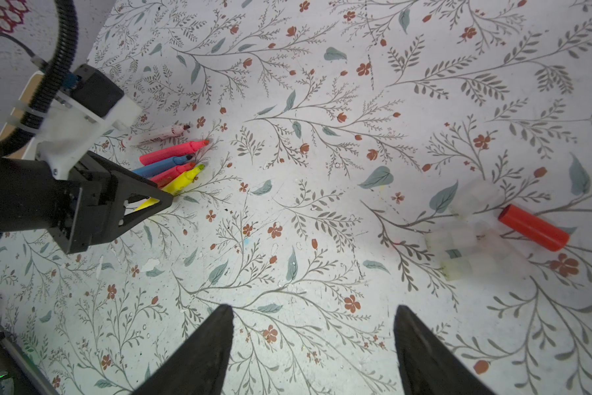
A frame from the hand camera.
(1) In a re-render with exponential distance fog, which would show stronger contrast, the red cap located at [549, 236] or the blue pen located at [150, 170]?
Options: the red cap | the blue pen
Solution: the red cap
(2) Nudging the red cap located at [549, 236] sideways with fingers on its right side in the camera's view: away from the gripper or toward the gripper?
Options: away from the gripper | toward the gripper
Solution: toward the gripper
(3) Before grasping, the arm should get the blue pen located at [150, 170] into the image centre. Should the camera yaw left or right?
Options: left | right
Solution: left
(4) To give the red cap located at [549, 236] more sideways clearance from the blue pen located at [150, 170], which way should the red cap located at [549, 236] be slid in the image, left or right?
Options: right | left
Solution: right
